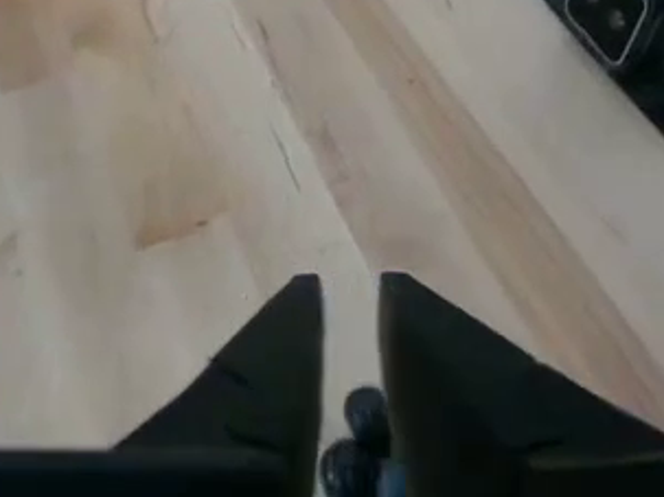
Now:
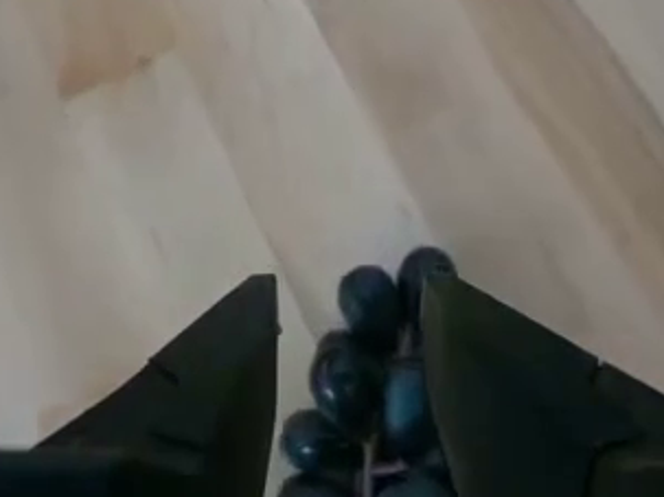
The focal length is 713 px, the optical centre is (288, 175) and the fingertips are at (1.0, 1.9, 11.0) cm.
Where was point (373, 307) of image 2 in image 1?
[371, 418]
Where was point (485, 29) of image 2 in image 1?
[465, 215]
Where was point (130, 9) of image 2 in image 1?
[194, 185]
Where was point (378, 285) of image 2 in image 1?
[375, 401]
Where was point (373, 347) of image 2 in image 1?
[370, 450]
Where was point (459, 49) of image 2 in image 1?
[445, 229]
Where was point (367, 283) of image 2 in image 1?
[367, 401]
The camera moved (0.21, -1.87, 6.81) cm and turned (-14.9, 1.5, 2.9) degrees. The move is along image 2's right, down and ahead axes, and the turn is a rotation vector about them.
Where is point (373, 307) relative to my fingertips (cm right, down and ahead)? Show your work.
Match in image 1: (371, 418)
Lens distortion: small
Without the rotation = (371, 418) rotated by (14.9, -1.5, -2.9) degrees = (355, 220)
Parallax in y = 220 - 307 = -87 px
Pixels from centre = 220 - 175 = 45 px
Depth = (focal length * move down - pixels from centre * move ahead) / parallax = (713 * (-1.87) - 45 * 6.81) / (-87) = (-1333.31 - 306.45) / (-87) = -1639.76 / (-87) = 18.8 cm
Right of the camera = (x - centre x) * depth / focal length = (373 - 288) * 18.8 / 713 = 2.2 cm
Down from the camera = (y - centre y) * depth / focal length = (307 - 175) * 18.8 / 713 = 3.5 cm
From the fingertips = (right, down, depth) - fingertips = (2.2, 3.5, 18.8) - (1.0, 1.9, 11.0) = (1.2, 1.6, 7.8) cm
Between the fingers? no
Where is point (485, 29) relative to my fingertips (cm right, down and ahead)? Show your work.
Match in image 1: (465, 215)
Lens distortion: small
Without the rotation = (465, 215) rotated by (14.9, -1.5, -2.9) degrees = (446, 19)
Parallax in x = 446 - 485 = -39 px
Pixels from centre = 446 - 288 = 158 px
Depth = (focal length * move right - pixels from centre * move ahead) / parallax = (713 * 0.21 - 158 * 6.81) / (-39) = (149.73 - 1075.98) / (-39) = -926.25 / (-39) = 23.8 cm
Right of the camera = (x - centre x) * depth / focal length = (485 - 288) * 23.8 / 713 = 6.6 cm
Down from the camera = (y - centre y) * depth / focal length = (29 - 175) * 23.8 / 713 = -4.9 cm
From the fingertips = (right, down, depth) - fingertips = (6.6, -4.9, 23.8) - (1.0, 1.9, 11.0) = (5.6, -6.8, 12.8) cm
Between the fingers? no
